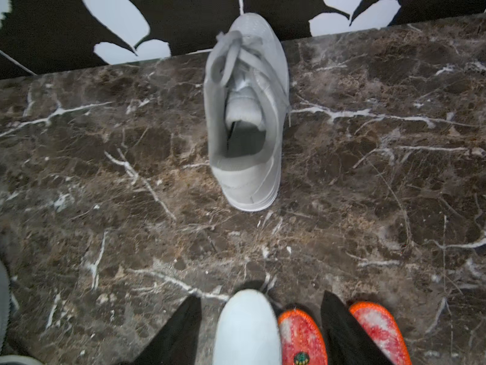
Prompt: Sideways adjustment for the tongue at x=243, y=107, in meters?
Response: left by 0.018

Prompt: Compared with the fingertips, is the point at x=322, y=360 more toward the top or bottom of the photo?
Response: bottom

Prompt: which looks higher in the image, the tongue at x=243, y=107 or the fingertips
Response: the tongue at x=243, y=107

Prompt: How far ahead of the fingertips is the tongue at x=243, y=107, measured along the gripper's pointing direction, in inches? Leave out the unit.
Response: 7.0

